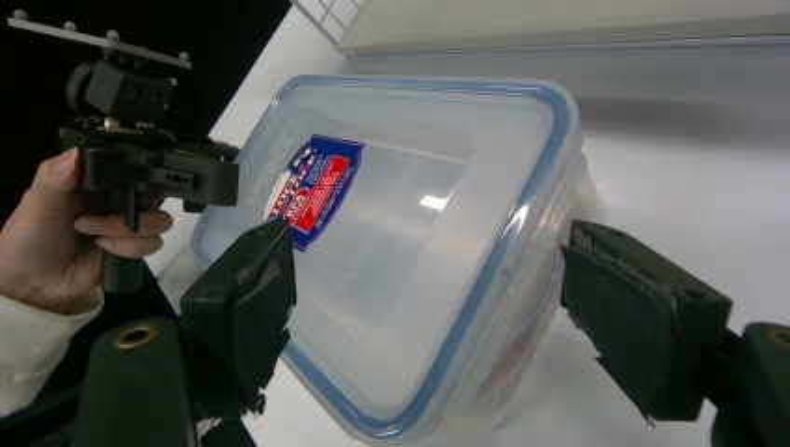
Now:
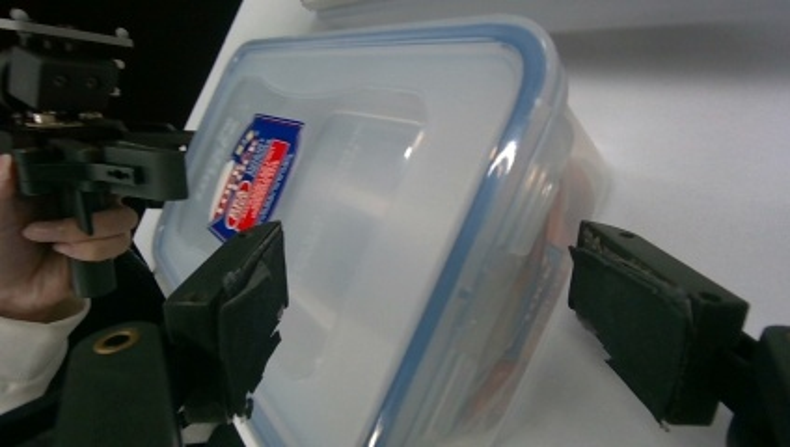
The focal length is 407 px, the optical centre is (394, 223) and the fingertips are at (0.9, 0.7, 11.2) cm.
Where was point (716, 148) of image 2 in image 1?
[684, 192]
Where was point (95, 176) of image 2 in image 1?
[154, 178]
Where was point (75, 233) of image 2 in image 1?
[120, 229]
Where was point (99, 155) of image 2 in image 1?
[159, 160]
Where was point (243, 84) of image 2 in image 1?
[296, 110]
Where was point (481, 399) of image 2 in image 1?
[498, 376]
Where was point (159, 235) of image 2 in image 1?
[198, 234]
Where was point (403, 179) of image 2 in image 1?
[451, 196]
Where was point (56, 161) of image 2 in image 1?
[119, 162]
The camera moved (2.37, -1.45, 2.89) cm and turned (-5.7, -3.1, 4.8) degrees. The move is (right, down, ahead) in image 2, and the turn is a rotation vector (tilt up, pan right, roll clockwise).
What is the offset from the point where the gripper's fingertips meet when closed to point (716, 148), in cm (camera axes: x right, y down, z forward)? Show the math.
Match in image 1: (684, 192)
Lens distortion: small
Corrected for the turn = (684, 192) rotated by (5.7, 3.1, -4.8) degrees = (718, 122)
Disparity in y = 122 - 148 = -26 px
Pixels from centre = 122 - 223 = -101 px
Depth = (focal length * move down - pixels from centre * move ahead) / disparity = (407 * (-1.45) - (-101) * 2.89) / (-26) = (-590.15 - (-291.89)) / (-26) = -298.26 / (-26) = 11.5 cm
Right of the camera = (x - centre x) * depth / focal length = (716 - 394) * 11.5 / 407 = 9.1 cm
Down from the camera = (y - centre y) * depth / focal length = (148 - 223) * 11.5 / 407 = -2.1 cm
From the fingertips = (right, down, depth) - fingertips = (9.1, -2.1, 11.5) - (0.9, 0.7, 11.2) = (8.2, -2.8, 0.3) cm
Between the fingers? no
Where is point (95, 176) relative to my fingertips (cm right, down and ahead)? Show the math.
Match in image 1: (154, 178)
Lens distortion: small
Corrected for the turn = (154, 178) rotated by (5.7, 3.1, -4.8) degrees = (175, 158)
Disparity in x = 175 - 95 = 80 px
Pixels from centre = 175 - 394 = -219 px
Depth = (focal length * move right - pixels from centre * move ahead) / disparity = (407 * 2.37 - (-219) * 2.89) / 80 = (964.59 - (-632.91)) / 80 = 1597.5 / 80 = 20.0 cm
Right of the camera: about -14.9 cm
Down from the camera: about -2.3 cm
From the fingertips = (right, down, depth) - fingertips = (-14.9, -2.3, 20.0) - (0.9, 0.7, 11.2) = (-15.8, -3.0, 8.8) cm
Between the fingers? no
